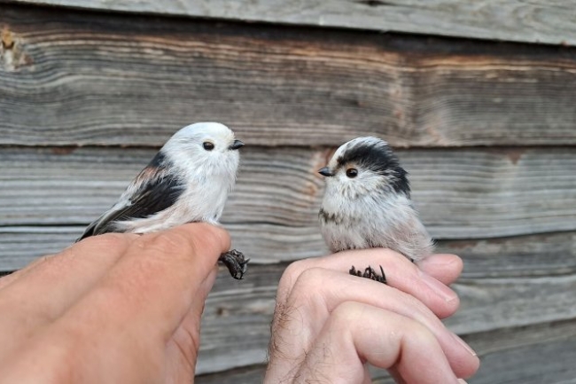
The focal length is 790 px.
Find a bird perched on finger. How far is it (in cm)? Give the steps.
Location: (181, 188)
Endpoints: (78, 239), (243, 144)
Span in pixels = √((243 - 78)² + (239 - 144)²) = 190 px
Actual span ≈ 5.9 cm
Depth = focal length · actual span / span in pixels = 790 · 5.9 / 190 = 24.5 cm
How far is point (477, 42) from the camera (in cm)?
30.2
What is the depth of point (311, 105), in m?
0.290
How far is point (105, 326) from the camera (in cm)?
15.8
